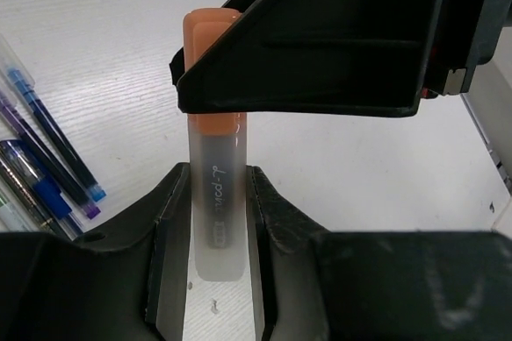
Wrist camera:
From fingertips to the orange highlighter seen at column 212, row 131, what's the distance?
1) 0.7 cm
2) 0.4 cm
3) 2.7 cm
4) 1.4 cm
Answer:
3
